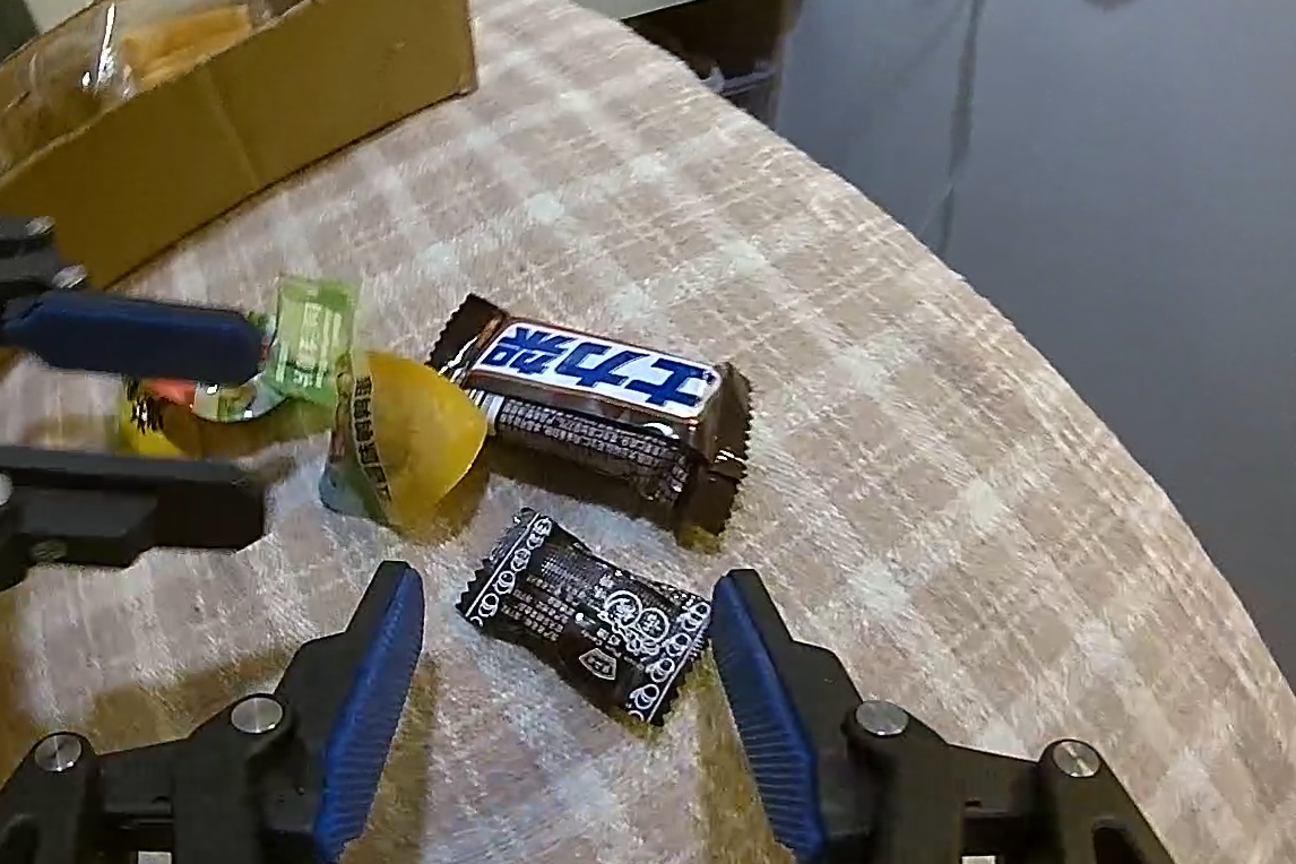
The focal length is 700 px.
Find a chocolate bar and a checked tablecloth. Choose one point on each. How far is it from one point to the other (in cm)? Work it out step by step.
Chocolate bar: at (595, 398), depth ≈ 15.1 cm
Checked tablecloth: at (951, 551), depth ≈ 14.3 cm
Offset across the image ≈ 9.1 cm
Depth offset = 15.1 − 14.3 = 0.8 cm
Total distance = √(offset across the image² + depth offset²) = √(9.1² + 0.8²) = 9.1 cm
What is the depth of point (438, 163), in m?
0.232
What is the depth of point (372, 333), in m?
0.193
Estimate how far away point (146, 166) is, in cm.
19.2
